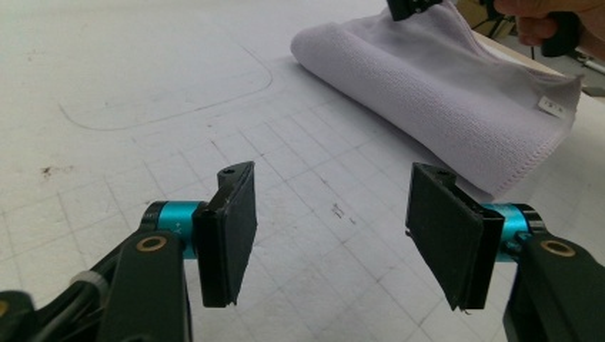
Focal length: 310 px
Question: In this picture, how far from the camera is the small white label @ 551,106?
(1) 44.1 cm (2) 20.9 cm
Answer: (2) 20.9 cm

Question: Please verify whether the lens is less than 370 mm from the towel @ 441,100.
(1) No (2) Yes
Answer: (2) Yes

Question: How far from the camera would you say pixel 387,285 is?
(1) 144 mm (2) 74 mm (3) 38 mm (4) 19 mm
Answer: (1) 144 mm

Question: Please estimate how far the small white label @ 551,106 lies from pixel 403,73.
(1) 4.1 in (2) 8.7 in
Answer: (1) 4.1 in

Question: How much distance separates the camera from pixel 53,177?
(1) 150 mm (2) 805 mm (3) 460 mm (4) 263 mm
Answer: (1) 150 mm

